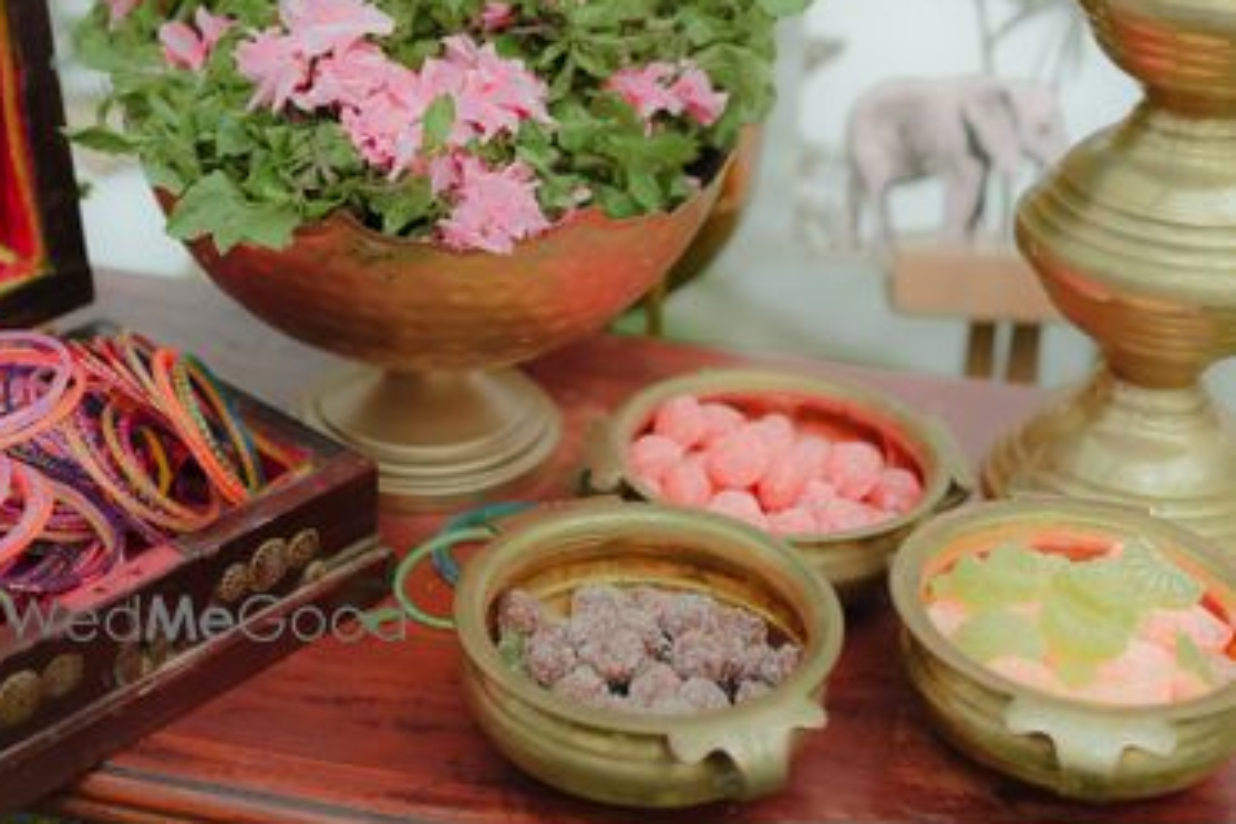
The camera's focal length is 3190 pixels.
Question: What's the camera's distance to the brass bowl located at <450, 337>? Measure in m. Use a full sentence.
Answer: The camera sees the brass bowl located at <450, 337> at a depth of 1.223 m.

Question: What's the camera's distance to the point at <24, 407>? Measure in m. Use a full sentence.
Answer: The camera sees the point at <24, 407> at a depth of 1.186 m.

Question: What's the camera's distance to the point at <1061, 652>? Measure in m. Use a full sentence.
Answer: The camera sees the point at <1061, 652> at a depth of 1.122 m.

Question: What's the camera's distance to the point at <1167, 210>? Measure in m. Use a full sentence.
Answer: The camera sees the point at <1167, 210> at a depth of 1.205 m.

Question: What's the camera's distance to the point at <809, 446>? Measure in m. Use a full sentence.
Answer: The camera sees the point at <809, 446> at a depth of 1.253 m.

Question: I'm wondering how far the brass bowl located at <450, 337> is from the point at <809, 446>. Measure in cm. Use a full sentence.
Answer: The vector from the point at <809, 446> to the brass bowl located at <450, 337> has a length of 15.1 cm.

